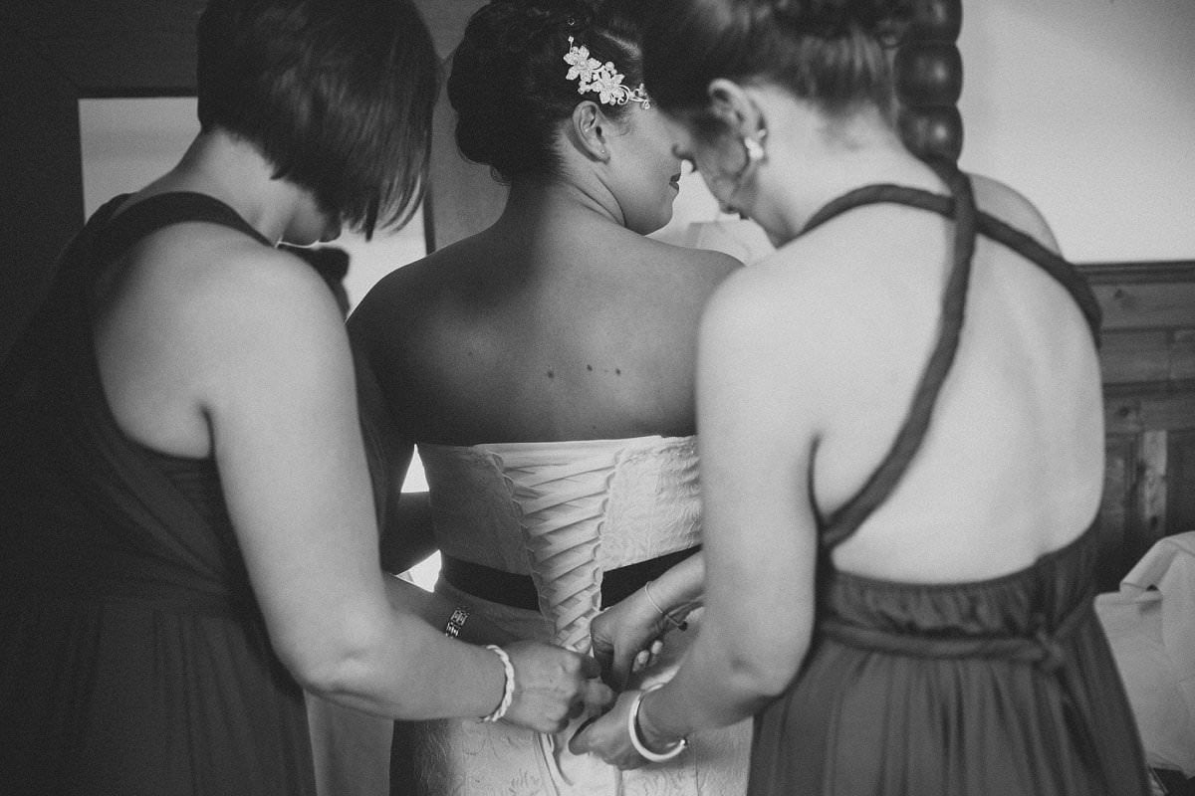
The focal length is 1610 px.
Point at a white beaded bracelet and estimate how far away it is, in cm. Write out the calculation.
Pixel: (504, 689)
Opposite edges: (501, 717), (504, 651)
Apparent size = √((504 - 501)² + (717 - 651)²) = 66 px
Real size ≈ 6.2 cm
Depth = focal length × real size / apparent size = 1610 × 6.2 / 66 = 151.2 cm
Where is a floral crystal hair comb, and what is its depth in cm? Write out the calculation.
Pixel: (601, 79)
Opposite edges: (566, 55), (646, 107)
Apparent size = √((646 - 566)² + (107 - 55)²) = 95 px
Real size ≈ 9.9 cm
Depth = focal length × real size / apparent size = 1610 × 9.9 / 95 = 167.8 cm
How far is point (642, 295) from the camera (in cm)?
163.5
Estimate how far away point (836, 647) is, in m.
1.27
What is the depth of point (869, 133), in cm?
124.2
